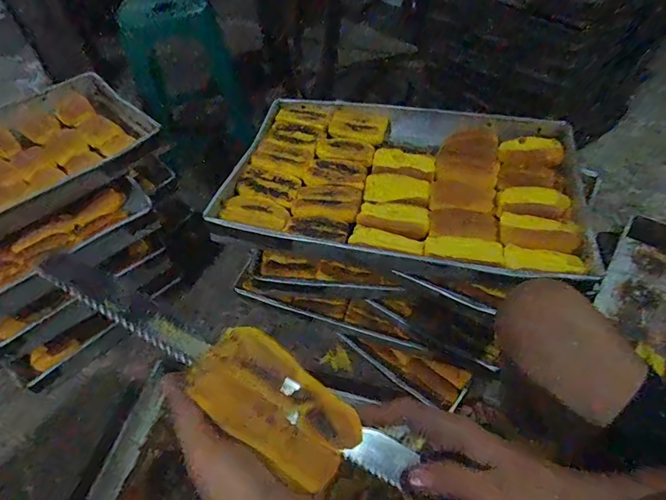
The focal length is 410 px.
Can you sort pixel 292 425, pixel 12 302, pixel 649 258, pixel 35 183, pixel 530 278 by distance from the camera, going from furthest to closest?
pixel 649 258
pixel 35 183
pixel 12 302
pixel 530 278
pixel 292 425

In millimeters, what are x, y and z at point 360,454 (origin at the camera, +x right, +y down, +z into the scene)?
(19, 139, 279)

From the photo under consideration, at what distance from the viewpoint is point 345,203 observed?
71.7cm

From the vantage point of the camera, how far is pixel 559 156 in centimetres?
79.8

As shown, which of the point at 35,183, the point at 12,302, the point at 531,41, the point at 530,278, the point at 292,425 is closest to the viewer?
the point at 292,425

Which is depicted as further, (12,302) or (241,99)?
(241,99)

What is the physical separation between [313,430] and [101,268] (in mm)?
760

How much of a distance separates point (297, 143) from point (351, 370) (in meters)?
0.485

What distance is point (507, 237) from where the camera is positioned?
651mm

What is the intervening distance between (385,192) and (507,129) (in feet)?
1.018

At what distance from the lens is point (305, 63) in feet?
2.994

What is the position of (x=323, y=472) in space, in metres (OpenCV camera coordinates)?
(-0.006, 0.147, 0.270)

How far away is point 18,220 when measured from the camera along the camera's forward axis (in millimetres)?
813

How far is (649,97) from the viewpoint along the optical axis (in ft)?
2.752

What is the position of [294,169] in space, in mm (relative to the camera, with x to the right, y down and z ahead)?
(-74, -153, 777)

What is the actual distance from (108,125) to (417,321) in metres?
0.803

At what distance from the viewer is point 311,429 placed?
27.6 cm

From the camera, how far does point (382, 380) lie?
2.796 ft

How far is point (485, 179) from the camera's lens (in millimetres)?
755

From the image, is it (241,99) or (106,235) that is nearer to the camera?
(106,235)

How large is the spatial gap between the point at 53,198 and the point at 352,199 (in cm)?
62.7

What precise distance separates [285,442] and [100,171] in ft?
2.747

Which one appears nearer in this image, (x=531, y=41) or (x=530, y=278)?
(x=530, y=278)
